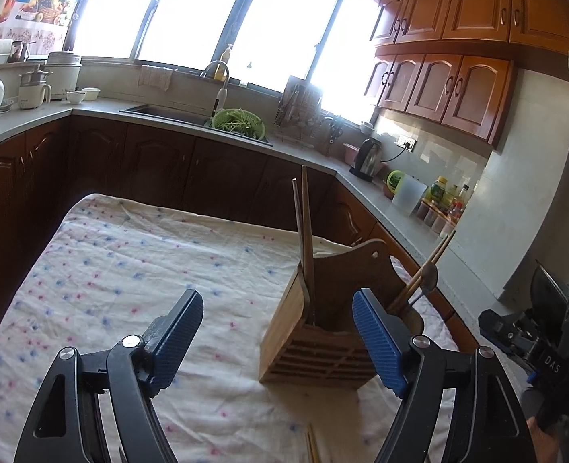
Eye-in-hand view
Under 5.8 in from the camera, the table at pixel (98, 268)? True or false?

false

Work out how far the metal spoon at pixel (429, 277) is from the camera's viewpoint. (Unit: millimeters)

Maybe 246 mm.

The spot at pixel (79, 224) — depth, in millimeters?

Around 325 mm.

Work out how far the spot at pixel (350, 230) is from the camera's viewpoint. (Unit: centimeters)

I'd say 103.4 cm.

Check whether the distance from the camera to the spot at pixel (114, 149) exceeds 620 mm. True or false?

true

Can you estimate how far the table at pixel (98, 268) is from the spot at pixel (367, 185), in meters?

About 1.210 m.

